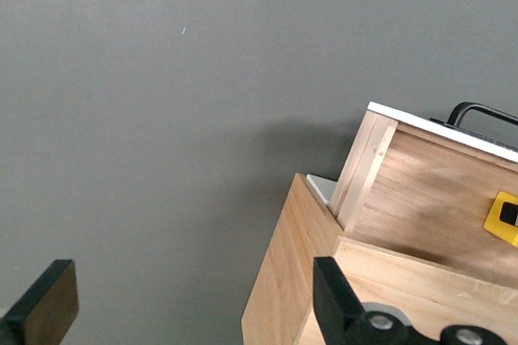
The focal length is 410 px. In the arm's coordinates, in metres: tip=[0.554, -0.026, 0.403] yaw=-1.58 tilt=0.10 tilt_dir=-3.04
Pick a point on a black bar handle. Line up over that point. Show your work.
Black bar handle: at (462, 108)
Spot straight below the gripper: (211, 120)
Error right in the picture ≈ 0.261 m
Error up in the picture ≈ 0.033 m
Picture right, in the arm's axes = (cos(yaw), sin(yaw)) = (cos(-1.58), sin(-1.58)) = (-0.009, -1.000)
Picture up, in the arm's axes = (-sin(yaw), cos(yaw)) = (1.000, -0.009)
Move = error right × picture right + error up × picture up = 0.261 × (-0.009, -1.000) + 0.033 × (1.000, -0.009) = (0.031, -0.261) m
New position = tip + move = (0.554, -0.026) + (0.031, -0.261) = (0.585, -0.287) m
Length of the move = √(0.031² + (-0.261)²) = 0.263 m
Lined up to begin with (within 0.02 m)? 0.263 ≥ 0.02, so no
